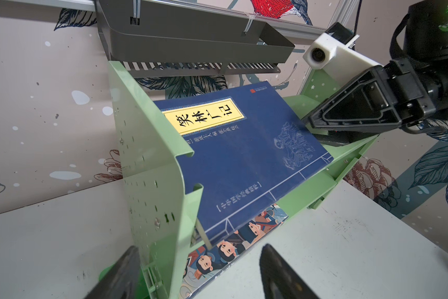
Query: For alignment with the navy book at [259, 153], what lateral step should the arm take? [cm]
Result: 6.4 centimeters right.
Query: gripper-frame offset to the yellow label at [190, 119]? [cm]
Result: 0.7 centimeters left, then 3.3 centimeters up, then 12.0 centimeters forward.
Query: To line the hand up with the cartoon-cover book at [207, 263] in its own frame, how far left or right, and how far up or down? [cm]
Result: 1.5 centimeters right, then 15.9 centimeters down.
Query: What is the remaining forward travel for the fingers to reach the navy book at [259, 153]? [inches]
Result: 3.9 inches.
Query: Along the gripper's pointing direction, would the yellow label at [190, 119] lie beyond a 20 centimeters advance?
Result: No.
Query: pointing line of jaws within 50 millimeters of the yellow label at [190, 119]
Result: Yes.
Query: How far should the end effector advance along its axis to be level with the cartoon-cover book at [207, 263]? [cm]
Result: 9.6 centimeters.
